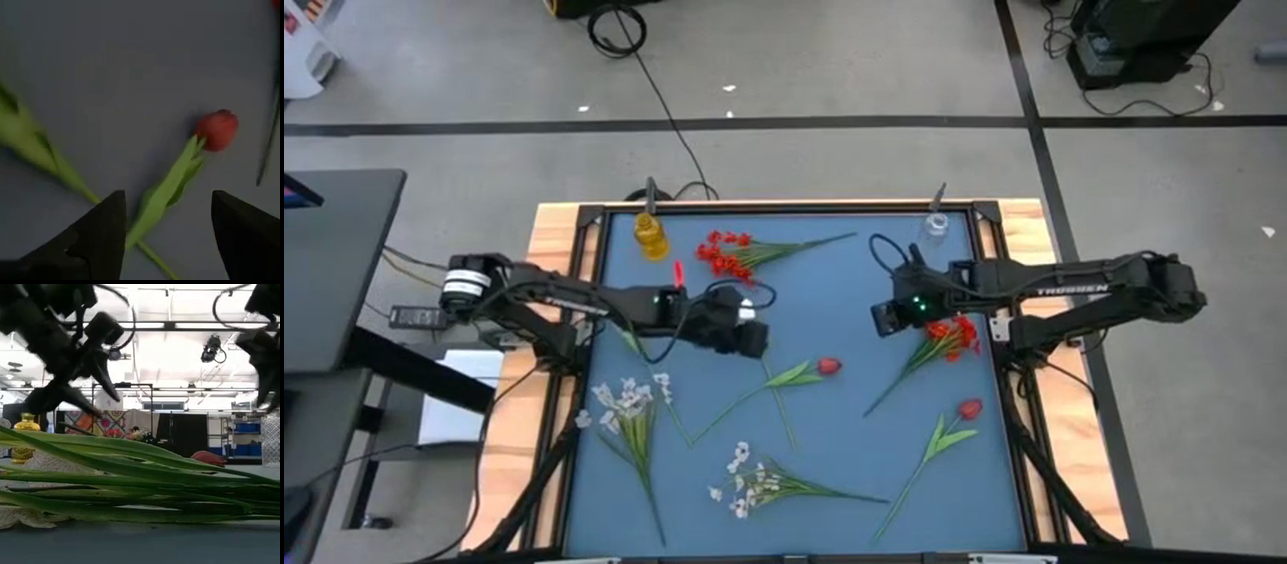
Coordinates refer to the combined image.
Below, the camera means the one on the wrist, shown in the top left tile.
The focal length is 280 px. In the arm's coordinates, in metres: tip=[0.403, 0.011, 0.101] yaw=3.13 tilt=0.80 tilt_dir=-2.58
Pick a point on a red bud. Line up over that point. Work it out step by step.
Red bud: pixel (217, 130)
Spot straight below the gripper: (65, 188)
Offset right in the image ≈ 0.120 m
Offset up in the image ≈ 0.045 m
Image right, in the arm's axes = (cos(yaw), sin(yaw)) = (cos(3.13), sin(3.13)) = (-1.000, 0.012)
Image up, in the arm's axes = (-sin(yaw), cos(yaw)) = (-0.012, -1.000)
Move = offset right * image right + offset up * image up = 0.120 * (-1.000, 0.012) + 0.045 * (-0.012, -1.000) = (-0.121, -0.044) m
New position = tip + move = (0.403, 0.011) + (-0.121, -0.044) = (0.282, -0.033) m
Length of the move = sqrt((-0.121)^2 + (-0.044)^2) = 0.129 m
Lined up already (within 0.02 m)? 0.129 >= 0.02, so no
